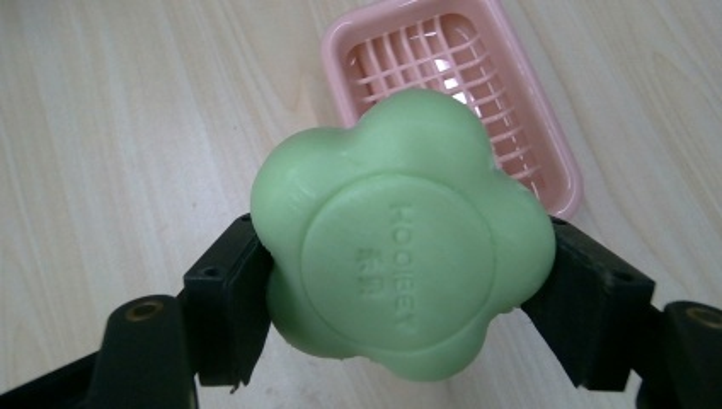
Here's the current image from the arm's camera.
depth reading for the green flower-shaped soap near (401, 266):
2.7 in
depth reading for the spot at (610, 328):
2.6 in
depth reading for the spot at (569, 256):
3.0 in
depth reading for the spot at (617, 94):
7.3 in
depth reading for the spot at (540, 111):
6.1 in
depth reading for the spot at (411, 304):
2.8 in
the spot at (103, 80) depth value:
8.2 in
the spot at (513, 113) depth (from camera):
6.5 in
